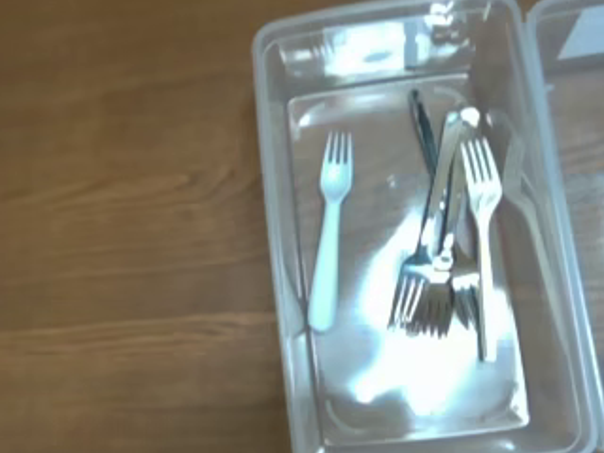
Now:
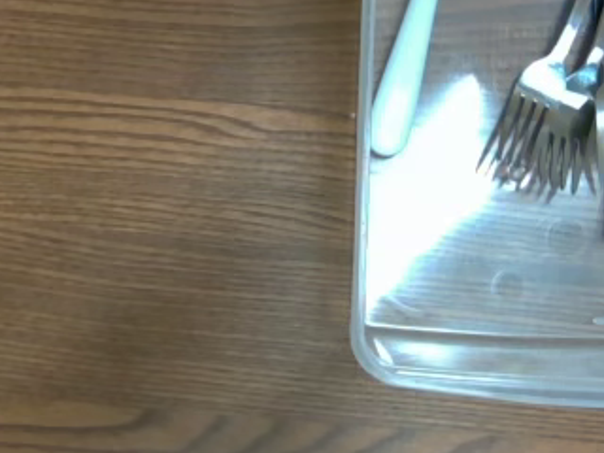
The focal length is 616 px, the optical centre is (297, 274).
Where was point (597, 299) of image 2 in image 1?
[482, 404]
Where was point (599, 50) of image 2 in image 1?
[450, 238]
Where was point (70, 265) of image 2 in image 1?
[133, 433]
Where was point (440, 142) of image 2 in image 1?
[358, 316]
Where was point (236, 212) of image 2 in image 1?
[234, 383]
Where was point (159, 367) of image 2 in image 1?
out of view
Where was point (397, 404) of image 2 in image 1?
out of view
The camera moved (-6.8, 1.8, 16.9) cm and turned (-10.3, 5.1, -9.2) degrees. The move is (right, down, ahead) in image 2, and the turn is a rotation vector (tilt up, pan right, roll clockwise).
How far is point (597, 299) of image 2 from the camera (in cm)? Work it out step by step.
Same point in image 1: (482, 404)
Lens distortion: small
Without the rotation = (482, 404) rotated by (10.3, -5.1, 9.2) degrees = (407, 312)
Parallax in x = 407 − 597 = -190 px
Pixels from centre = 407 − 297 = 110 px
Depth = (focal length × move right − pixels from centre × move ahead) / parallax = (616 × (-6.8) − 110 × 16.9) / (-190) = (-4188.8 − 1859) / (-190) = -6047.8 / (-190) = 31.8 cm
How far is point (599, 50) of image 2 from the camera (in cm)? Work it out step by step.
Same point in image 1: (450, 238)
Lens distortion: small
Without the rotation = (450, 238) rotated by (10.3, -5.1, 9.2) degrees = (409, 148)
Parallax in x = 409 − 599 = -190 px
Pixels from centre = 409 − 297 = 112 px
Depth = (focal length × move right − pixels from centre × move ahead) / parallax = (616 × (-6.8) − 112 × 16.9) / (-190) = (-4188.8 − 1892.8) / (-190) = -6081.6 / (-190) = 32.0 cm
